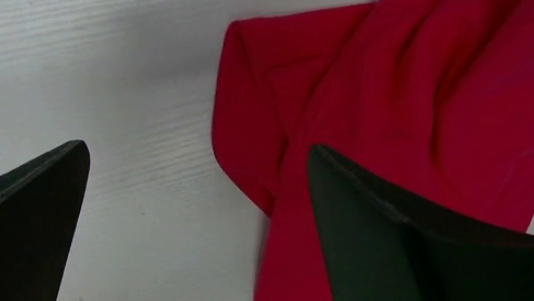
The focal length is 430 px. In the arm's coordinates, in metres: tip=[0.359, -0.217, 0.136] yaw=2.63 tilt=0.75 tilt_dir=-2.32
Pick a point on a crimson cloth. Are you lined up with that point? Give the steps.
Crimson cloth: at (434, 82)
Where the gripper would land if lowered straight down: (162, 99)
Error right in the picture ≈ 0.161 m
Error up in the picture ≈ 0.011 m
Picture right, in the arm's axes = (cos(yaw), sin(yaw)) = (cos(2.63), sin(2.63)) = (-0.872, 0.490)
Picture up, in the arm's axes = (-sin(yaw), cos(yaw)) = (-0.490, -0.872)
Move = error right × picture right + error up × picture up = 0.161 × (-0.872, 0.490) + 0.011 × (-0.490, -0.872) = (-0.146, 0.069) m
New position = tip + move = (0.359, -0.217) + (-0.146, 0.069) = (0.213, -0.148) m
Distance to move = √((-0.146)² + 0.069²) = 0.161 m
Lined up (within 0.02 m)? 0.161 ≥ 0.02, so no
